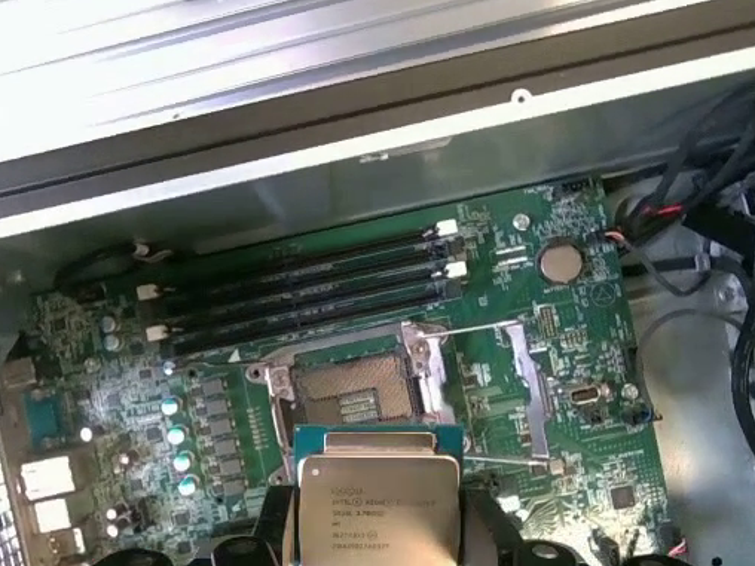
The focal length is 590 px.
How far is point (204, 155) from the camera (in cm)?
14.4
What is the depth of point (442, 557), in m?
0.139
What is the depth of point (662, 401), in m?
0.303
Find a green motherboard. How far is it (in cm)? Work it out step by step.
Location: (476, 314)
Edge pixels: (100, 469), (633, 368)
Size in the image = √((633 − 100)² + (469 − 368)²) = 542 px
Physical size ≈ 27.5 cm
Depth = focal length × physical size / size in the image = 590 × 27.5 / 542 = 29.9 cm
